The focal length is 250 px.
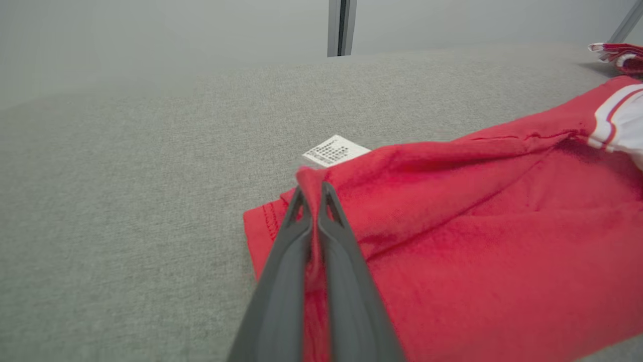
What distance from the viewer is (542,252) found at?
13.6cm

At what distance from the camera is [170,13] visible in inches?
20.35

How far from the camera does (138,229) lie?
0.152 meters

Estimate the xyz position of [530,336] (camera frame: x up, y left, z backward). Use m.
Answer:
(-0.074, -0.094, -0.105)

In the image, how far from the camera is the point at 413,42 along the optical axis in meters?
0.698

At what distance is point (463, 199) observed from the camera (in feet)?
0.500

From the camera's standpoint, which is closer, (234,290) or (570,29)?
(234,290)

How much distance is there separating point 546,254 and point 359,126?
0.516 ft

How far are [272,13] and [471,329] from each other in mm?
659

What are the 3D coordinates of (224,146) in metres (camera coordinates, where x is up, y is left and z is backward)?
(0.022, 0.082, -0.208)

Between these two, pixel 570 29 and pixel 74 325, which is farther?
pixel 570 29

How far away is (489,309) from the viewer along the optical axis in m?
0.114

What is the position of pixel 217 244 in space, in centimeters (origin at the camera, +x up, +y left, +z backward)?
(-4.3, 6.2, -14.5)

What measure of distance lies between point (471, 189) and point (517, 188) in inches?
1.78

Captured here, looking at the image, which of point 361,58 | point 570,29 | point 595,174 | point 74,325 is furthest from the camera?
point 570,29

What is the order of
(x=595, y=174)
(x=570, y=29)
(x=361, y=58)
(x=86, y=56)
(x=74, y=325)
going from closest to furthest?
(x=74, y=325), (x=595, y=174), (x=361, y=58), (x=86, y=56), (x=570, y=29)

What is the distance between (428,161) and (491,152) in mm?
53

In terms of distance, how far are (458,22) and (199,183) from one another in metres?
0.818

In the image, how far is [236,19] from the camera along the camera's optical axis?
0.555 m

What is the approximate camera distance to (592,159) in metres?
0.194

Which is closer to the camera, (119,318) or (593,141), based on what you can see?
(119,318)

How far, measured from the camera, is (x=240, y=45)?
59.4cm

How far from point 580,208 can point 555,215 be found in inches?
1.07
